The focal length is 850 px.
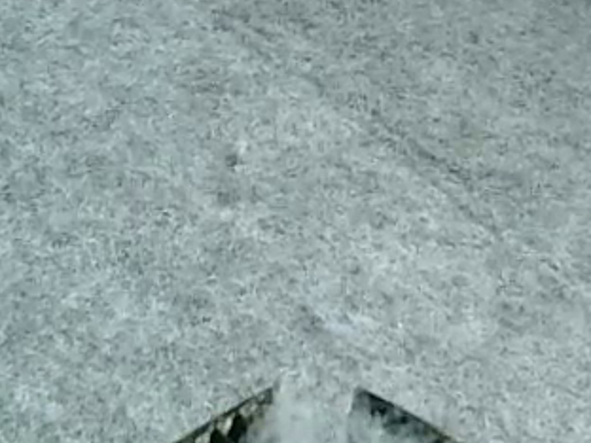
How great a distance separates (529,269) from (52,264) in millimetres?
120

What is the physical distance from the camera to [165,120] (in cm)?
23.9

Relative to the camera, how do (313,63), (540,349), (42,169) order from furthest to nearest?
1. (313,63)
2. (42,169)
3. (540,349)

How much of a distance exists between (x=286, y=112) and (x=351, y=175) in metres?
0.028

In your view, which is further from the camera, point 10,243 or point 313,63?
point 313,63

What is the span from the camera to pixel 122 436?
7.35 inches

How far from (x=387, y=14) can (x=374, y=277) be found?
9.6 cm

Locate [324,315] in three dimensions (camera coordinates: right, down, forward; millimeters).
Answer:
(7, 23, 207)

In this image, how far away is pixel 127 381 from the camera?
19.4 centimetres

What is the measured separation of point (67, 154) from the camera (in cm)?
23.0

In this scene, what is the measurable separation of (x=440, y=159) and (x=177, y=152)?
7.2 cm

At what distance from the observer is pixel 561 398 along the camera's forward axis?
197mm

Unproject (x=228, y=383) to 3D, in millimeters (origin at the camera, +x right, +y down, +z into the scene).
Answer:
(-15, 37, 195)

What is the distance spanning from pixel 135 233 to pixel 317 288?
4.8 cm

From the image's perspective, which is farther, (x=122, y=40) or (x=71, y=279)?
(x=122, y=40)

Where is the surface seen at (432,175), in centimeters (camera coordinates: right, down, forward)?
(3.8, -1.3, 23.4)

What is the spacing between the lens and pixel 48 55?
249 millimetres

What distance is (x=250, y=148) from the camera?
9.25 inches

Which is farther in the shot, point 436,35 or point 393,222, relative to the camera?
point 436,35

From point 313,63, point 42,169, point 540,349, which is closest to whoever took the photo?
point 540,349

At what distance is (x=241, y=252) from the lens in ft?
0.708

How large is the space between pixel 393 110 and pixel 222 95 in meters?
0.049

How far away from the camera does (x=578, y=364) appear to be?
7.99 inches
